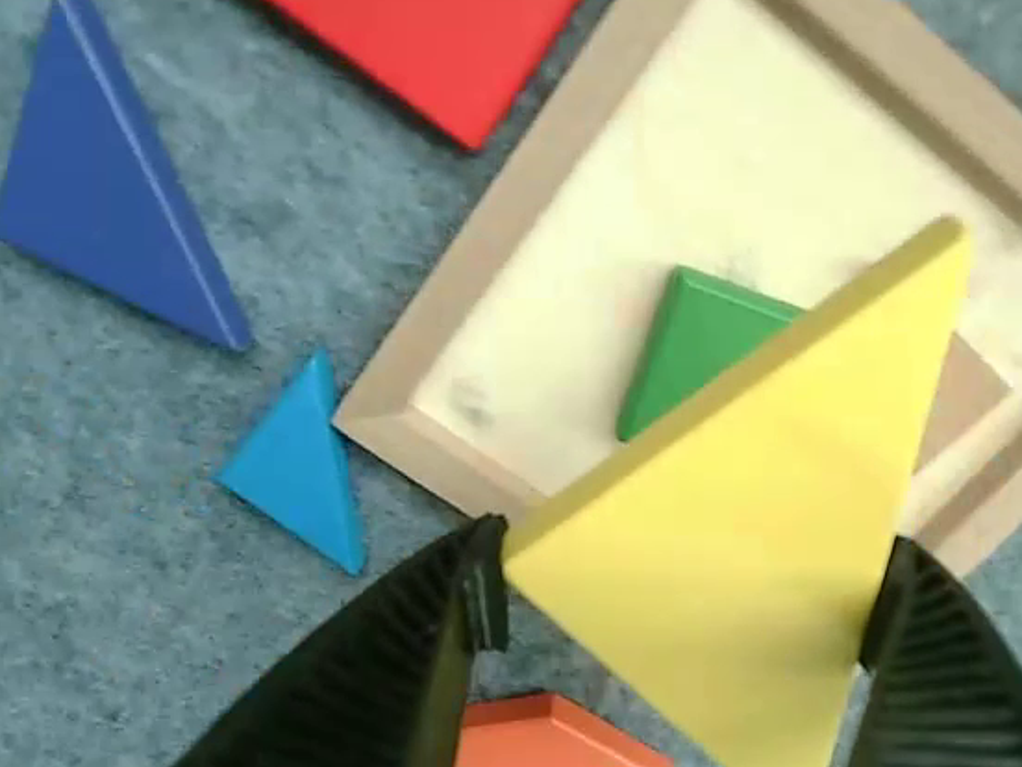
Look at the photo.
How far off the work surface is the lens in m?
About 0.157 metres

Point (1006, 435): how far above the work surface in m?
About 0.000 metres

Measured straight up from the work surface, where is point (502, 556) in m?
About 0.061 metres

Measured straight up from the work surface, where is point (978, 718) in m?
About 0.090 metres

